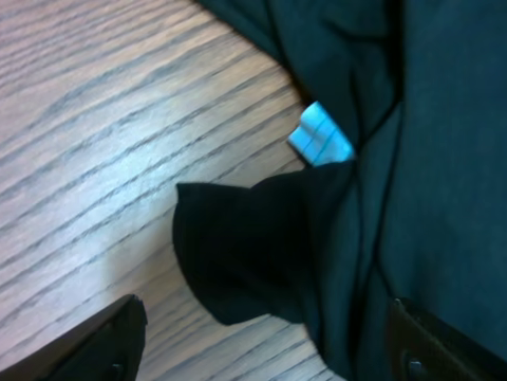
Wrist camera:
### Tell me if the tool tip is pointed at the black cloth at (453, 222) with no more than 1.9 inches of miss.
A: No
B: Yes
A

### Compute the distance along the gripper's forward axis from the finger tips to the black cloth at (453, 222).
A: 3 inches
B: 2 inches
B

